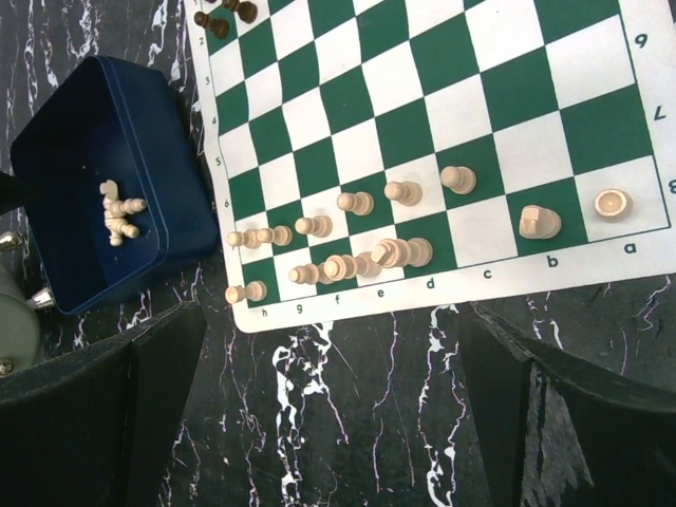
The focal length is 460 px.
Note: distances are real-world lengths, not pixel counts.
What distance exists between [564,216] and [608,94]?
0.213 ft

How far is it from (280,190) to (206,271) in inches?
4.45

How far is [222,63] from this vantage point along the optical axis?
1.290 ft

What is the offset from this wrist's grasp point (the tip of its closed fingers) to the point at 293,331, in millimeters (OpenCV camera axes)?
(-31, 42, 210)

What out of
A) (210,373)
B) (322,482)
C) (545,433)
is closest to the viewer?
(545,433)

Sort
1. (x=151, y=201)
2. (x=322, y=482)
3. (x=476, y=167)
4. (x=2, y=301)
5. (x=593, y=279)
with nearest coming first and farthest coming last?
(x=593, y=279) → (x=476, y=167) → (x=322, y=482) → (x=151, y=201) → (x=2, y=301)

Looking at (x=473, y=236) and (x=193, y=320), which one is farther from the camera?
(x=473, y=236)

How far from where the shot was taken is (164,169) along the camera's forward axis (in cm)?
38.0

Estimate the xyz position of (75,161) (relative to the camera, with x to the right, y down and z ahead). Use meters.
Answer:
(-0.288, -0.101, 0.508)

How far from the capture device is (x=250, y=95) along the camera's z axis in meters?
0.374

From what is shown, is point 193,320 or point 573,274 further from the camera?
point 573,274

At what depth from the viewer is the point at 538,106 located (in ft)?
0.818

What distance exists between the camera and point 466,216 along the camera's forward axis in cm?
27.5

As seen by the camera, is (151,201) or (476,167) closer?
(476,167)

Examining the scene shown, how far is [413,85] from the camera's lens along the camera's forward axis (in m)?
0.291

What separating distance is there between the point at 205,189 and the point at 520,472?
0.368 m

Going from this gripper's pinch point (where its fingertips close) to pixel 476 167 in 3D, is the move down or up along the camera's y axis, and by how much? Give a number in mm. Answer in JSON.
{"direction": "up", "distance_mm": 70}

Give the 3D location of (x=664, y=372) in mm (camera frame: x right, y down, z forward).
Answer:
(163, 59, 220)

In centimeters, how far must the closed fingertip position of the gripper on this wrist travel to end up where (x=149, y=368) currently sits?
5.7

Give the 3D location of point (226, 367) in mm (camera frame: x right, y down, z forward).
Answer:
(-98, 100, 405)

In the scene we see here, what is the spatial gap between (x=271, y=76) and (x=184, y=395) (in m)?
0.288

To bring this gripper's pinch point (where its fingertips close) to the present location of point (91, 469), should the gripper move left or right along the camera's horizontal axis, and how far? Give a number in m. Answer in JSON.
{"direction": "left", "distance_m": 0.043}

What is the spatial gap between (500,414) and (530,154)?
0.186m

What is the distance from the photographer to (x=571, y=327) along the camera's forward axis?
0.244m

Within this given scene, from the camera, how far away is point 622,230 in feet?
0.748

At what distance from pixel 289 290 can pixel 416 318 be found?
4.26 inches

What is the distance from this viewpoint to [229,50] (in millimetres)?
387
